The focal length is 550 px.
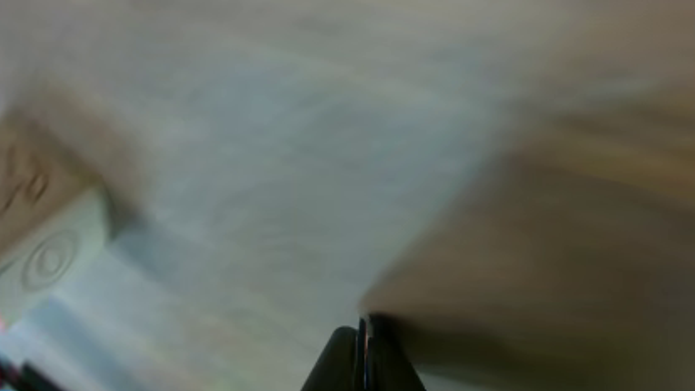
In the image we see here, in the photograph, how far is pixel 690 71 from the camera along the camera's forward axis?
4.3 cm

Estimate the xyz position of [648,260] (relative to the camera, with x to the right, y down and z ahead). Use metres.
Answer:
(0.033, 0.007, 0.058)

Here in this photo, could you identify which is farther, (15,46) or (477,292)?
(15,46)

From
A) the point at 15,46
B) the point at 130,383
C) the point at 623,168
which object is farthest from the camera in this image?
the point at 130,383

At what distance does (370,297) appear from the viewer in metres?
0.094

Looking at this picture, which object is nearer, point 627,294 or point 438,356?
point 627,294

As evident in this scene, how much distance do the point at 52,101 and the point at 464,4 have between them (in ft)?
0.305

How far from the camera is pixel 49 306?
24.4 centimetres

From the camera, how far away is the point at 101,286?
180 mm

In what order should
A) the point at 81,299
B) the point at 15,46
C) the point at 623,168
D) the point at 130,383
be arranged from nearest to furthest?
the point at 623,168, the point at 15,46, the point at 81,299, the point at 130,383

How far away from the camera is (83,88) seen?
100 mm

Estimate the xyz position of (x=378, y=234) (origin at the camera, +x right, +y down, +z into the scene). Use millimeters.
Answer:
(5, 6, 81)

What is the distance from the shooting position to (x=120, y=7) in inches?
3.09

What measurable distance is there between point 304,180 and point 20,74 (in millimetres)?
70

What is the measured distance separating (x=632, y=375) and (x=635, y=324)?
10 millimetres

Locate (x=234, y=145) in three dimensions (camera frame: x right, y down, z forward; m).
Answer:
(-0.018, -0.008, 0.086)

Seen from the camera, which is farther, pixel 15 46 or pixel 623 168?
pixel 15 46

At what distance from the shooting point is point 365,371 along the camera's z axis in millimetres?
87

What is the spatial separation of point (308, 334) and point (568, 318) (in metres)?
0.060

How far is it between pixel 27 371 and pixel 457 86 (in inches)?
18.43

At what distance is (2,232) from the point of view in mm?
112

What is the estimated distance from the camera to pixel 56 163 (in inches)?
4.87
